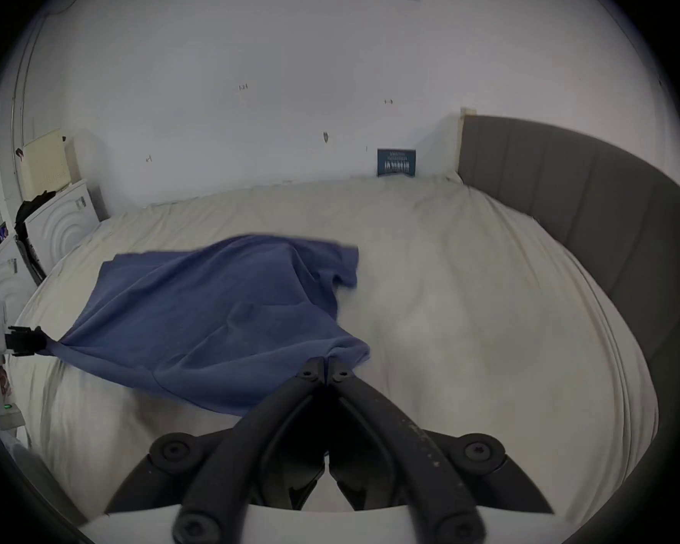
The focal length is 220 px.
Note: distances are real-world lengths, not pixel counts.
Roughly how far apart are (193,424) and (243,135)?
102.0cm

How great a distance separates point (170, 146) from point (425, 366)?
1309 mm

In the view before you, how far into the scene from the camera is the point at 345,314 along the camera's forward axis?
28.0 cm

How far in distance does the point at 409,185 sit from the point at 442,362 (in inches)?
25.78

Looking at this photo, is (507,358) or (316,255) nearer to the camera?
(507,358)

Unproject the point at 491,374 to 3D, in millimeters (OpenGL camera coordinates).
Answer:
(173, -117, -192)

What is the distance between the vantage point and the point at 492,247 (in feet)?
1.196

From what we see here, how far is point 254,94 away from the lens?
669mm

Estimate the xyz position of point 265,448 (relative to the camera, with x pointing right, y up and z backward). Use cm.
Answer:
(-2.0, -5.0, -4.6)

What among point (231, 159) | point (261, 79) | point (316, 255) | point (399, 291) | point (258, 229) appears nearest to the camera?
point (399, 291)

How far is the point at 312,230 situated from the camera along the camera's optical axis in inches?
17.91

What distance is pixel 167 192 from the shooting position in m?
0.896

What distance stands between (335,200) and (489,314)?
0.491 m

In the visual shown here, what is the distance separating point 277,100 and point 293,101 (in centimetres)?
6.9

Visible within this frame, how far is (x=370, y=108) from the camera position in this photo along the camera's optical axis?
734 mm

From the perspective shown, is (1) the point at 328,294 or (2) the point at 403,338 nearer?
(2) the point at 403,338

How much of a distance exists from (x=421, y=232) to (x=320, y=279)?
247 mm

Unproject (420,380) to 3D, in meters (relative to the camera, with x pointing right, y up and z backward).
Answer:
(0.085, -0.115, -0.203)

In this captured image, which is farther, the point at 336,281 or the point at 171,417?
the point at 336,281

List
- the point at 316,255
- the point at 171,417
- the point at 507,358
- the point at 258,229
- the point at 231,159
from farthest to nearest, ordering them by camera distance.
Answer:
the point at 231,159, the point at 258,229, the point at 316,255, the point at 507,358, the point at 171,417

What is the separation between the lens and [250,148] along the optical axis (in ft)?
2.676

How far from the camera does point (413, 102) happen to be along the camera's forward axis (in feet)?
2.318

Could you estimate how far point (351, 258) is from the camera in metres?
0.354
